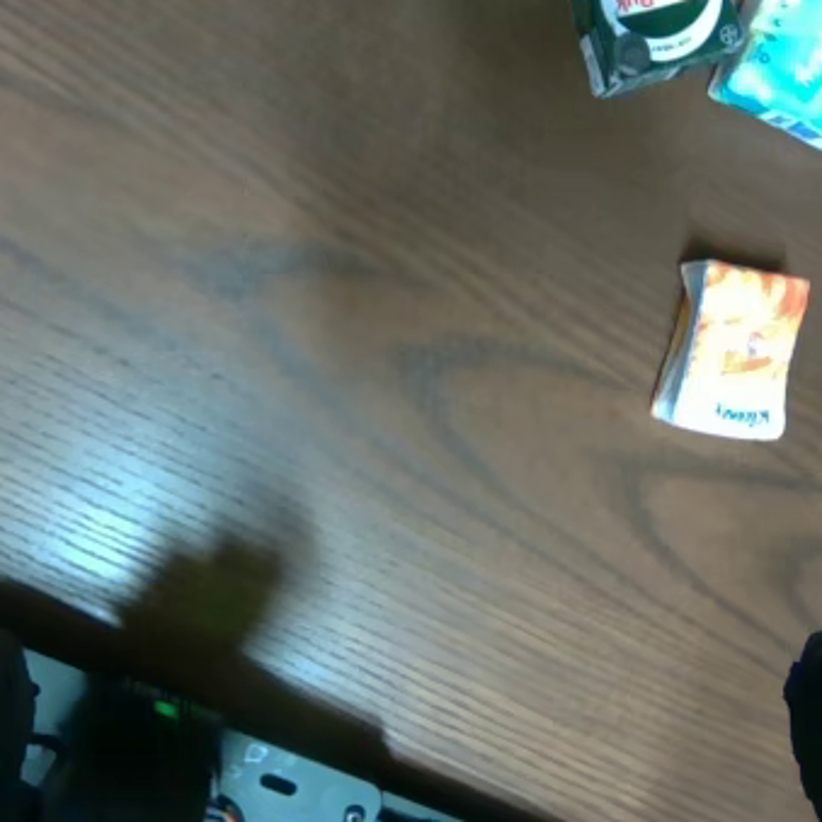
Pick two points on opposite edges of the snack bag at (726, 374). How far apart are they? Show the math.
True span ≈ 7.1 cm
Edge pixels: (715, 432), (747, 270)
Apparent span = √((747 - 715)² + (432 - 270)²) = 165 px
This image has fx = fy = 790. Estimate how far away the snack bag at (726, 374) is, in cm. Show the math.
Depth = focal length × true span / apparent span = 790 × 7.1 / 165 = 34.0 cm
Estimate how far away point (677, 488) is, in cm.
37.4
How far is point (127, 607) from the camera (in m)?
0.33
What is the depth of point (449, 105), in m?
0.34
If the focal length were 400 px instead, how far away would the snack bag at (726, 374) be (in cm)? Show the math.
Depth = focal length × true span / apparent span = 400 × 7.1 / 165 = 17.2 cm
